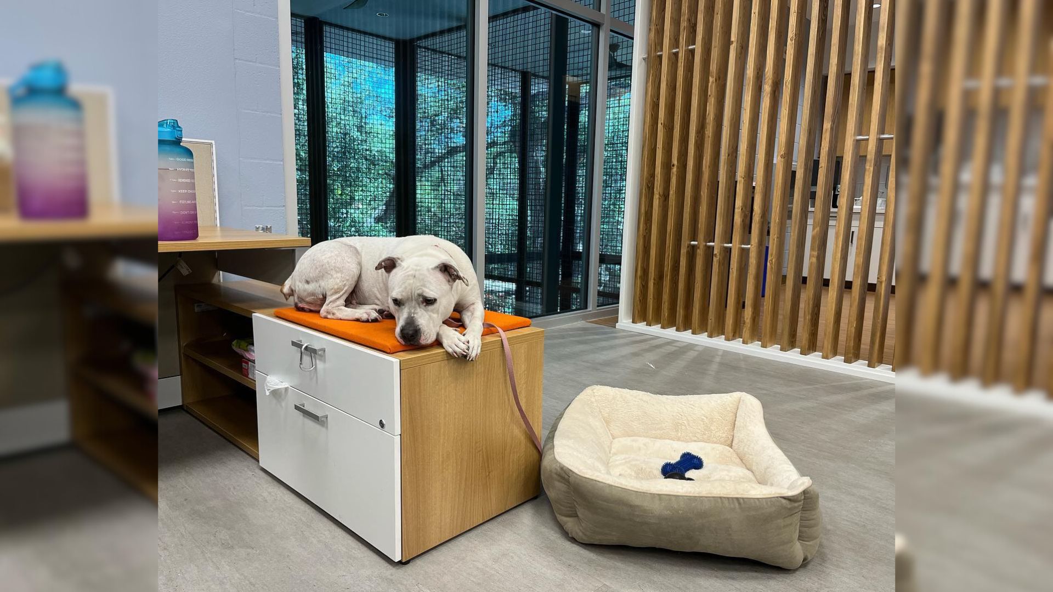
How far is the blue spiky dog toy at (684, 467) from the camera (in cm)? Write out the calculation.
Edges: (661, 466), (703, 466)
Actual size ~ 13.7 cm
Size in pixels = 703 - 661 = 42 px
Focal length ~ 610 px
Distance from the camera = focal length * actual size / size in pixels = 610 * 13.7 / 42 = 199.0 cm
